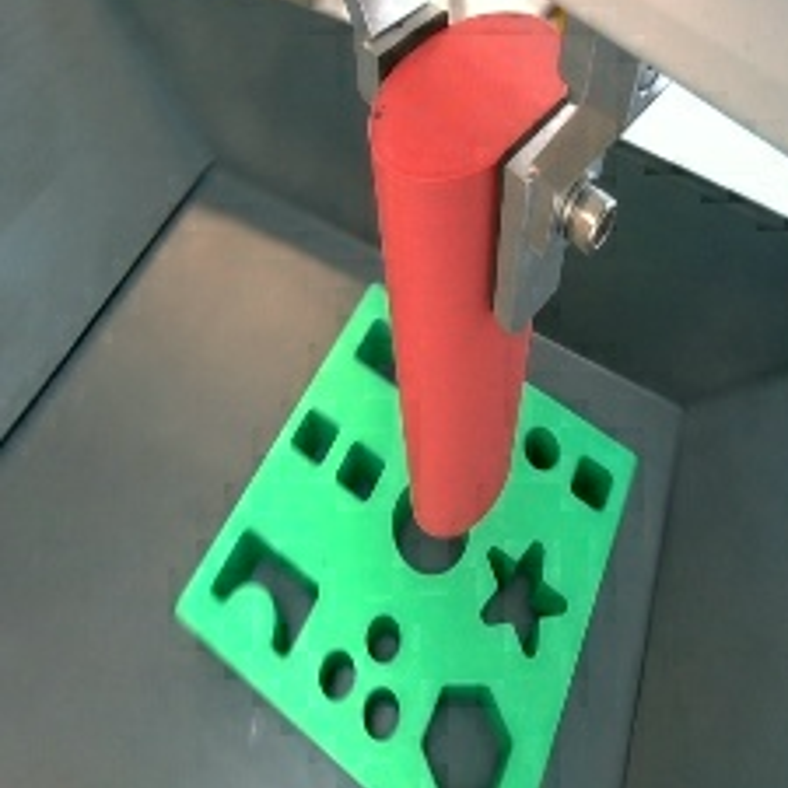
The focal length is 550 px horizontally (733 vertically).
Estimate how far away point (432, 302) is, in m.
0.14
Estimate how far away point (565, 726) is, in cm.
36.8
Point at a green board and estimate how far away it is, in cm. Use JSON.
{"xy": [372, 635], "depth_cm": 35.5}
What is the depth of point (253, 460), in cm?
43.5
